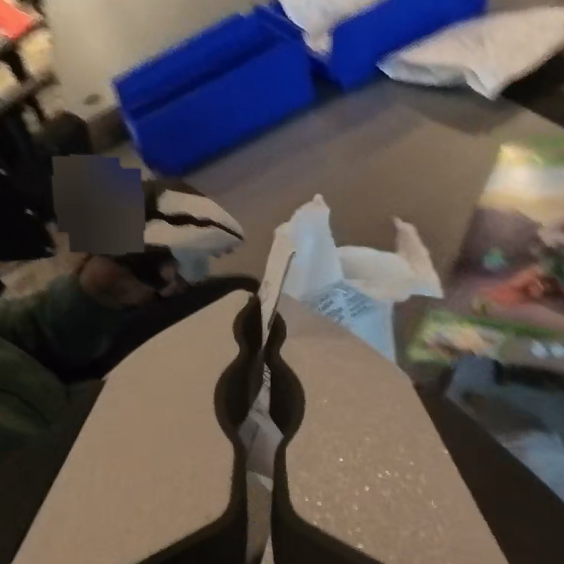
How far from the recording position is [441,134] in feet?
2.28

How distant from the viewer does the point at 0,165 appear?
1.39 meters

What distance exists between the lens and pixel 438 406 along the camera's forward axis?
9.0cm

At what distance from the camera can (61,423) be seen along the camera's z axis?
8.4 cm

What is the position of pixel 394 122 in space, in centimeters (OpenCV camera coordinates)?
(14.8, -20.8, 74.7)

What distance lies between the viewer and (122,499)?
70 mm

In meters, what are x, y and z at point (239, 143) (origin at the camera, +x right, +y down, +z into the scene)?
(-0.070, -0.207, 0.843)

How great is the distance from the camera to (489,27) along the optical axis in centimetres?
79.3

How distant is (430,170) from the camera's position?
2.137ft

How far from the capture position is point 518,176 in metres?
0.46

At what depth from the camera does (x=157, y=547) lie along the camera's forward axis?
6.3 centimetres
